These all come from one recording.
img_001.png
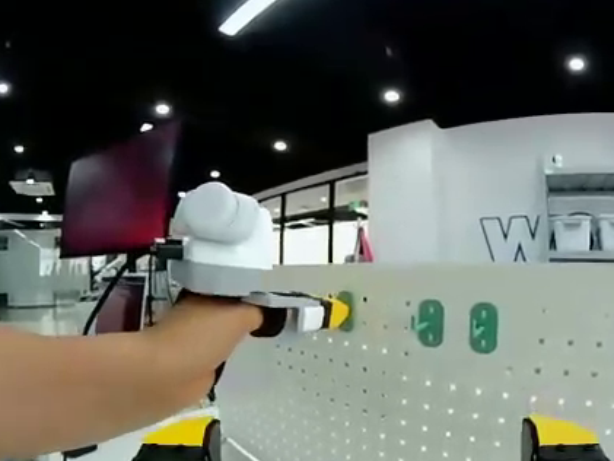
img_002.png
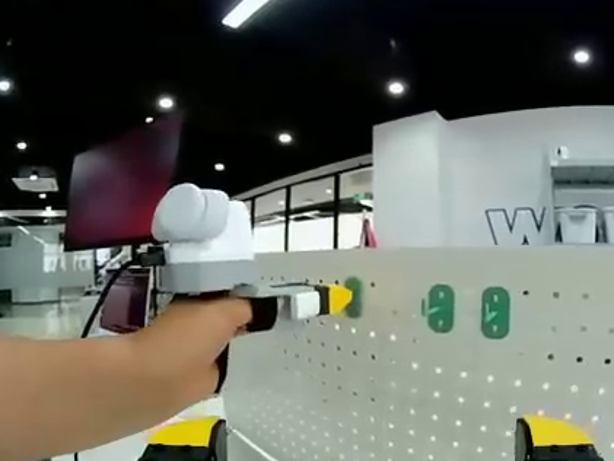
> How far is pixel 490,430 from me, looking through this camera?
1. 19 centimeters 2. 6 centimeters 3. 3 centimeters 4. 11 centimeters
1. 19 centimeters
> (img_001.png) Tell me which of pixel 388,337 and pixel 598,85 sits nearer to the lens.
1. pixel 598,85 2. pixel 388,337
2. pixel 388,337
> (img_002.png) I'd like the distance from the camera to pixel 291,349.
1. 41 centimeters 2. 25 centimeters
1. 41 centimeters
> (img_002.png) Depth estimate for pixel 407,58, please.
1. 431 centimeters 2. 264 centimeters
2. 264 centimeters
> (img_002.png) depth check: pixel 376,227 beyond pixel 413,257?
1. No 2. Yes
2. Yes
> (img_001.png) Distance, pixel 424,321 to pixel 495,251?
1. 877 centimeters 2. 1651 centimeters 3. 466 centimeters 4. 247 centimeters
4. 247 centimeters
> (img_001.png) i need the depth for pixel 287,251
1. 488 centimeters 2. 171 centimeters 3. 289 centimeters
1. 488 centimeters
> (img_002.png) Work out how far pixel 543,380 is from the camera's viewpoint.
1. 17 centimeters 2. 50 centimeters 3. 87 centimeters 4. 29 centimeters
1. 17 centimeters
